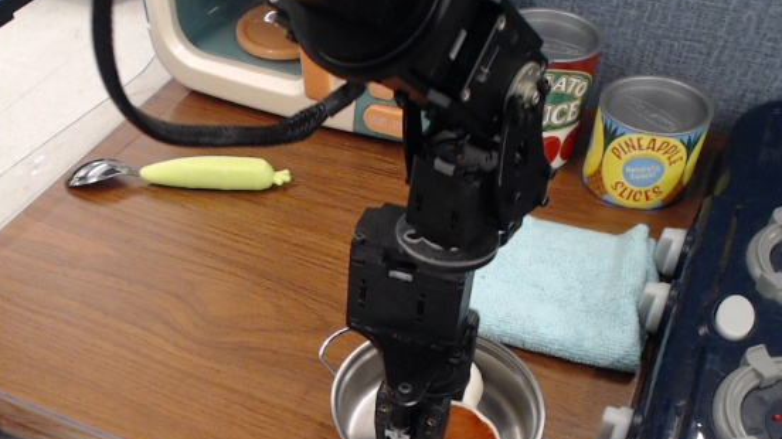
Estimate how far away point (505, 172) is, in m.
0.292
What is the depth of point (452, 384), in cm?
40.6
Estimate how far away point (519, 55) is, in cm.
27.0
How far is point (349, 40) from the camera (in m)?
0.217
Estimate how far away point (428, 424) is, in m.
0.345
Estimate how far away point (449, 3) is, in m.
0.213
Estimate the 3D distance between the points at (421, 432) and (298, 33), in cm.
17.8
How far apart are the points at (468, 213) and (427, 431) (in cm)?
9.3
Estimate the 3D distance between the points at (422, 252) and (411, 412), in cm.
6.6
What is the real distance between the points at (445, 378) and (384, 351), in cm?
7.1
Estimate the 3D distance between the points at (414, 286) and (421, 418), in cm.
5.3
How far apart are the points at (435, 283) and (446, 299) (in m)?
0.008
